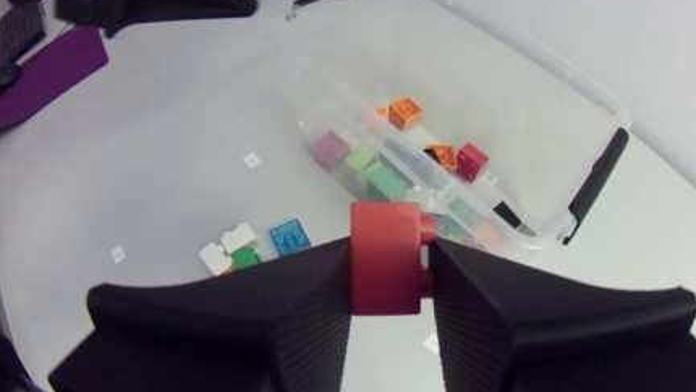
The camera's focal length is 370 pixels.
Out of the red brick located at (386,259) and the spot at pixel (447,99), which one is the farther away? The spot at pixel (447,99)
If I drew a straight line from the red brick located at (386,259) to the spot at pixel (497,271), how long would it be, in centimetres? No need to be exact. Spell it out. Four centimetres
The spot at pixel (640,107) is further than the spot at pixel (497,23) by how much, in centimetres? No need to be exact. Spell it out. Fourteen centimetres
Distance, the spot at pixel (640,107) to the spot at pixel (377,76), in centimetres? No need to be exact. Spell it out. Forty-two centimetres
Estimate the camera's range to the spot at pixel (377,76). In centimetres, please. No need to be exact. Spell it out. Forty-two centimetres
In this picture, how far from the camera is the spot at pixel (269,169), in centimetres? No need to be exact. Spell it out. Forty-two centimetres
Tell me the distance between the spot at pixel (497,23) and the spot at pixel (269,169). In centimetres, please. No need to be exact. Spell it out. Twenty-nine centimetres
